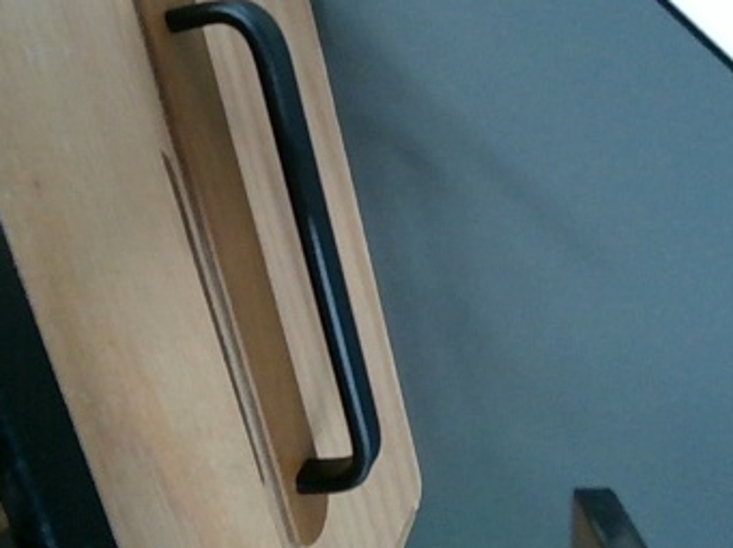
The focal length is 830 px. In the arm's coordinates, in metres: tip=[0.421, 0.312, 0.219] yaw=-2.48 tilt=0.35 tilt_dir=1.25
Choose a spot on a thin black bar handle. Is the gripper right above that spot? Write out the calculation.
Thin black bar handle: pixel (321, 476)
Going straight down, the gripper lands at: (506, 173)
Offset right in the picture ≈ -0.042 m
Offset up in the picture ≈ -0.074 m
Picture right, in the arm's axes = (cos(yaw), sin(yaw)) = (cos(-2.48), sin(-2.48)) = (-0.789, -0.614)
Picture up, in the arm's axes = (-sin(yaw), cos(yaw)) = (0.614, -0.789)
Move = offset right × picture right + offset up × picture up = -0.042 × (-0.789, -0.614) + (-0.074) × (0.614, -0.789) = (-0.012, 0.084) m
Target = tip + move = (0.421, 0.312) + (-0.012, 0.084) = (0.409, 0.396) m
Length of the move = √((-0.012)² + 0.084²) = 0.085 m
Lined up (within 0.02 m)? 0.085 ≥ 0.02, so no
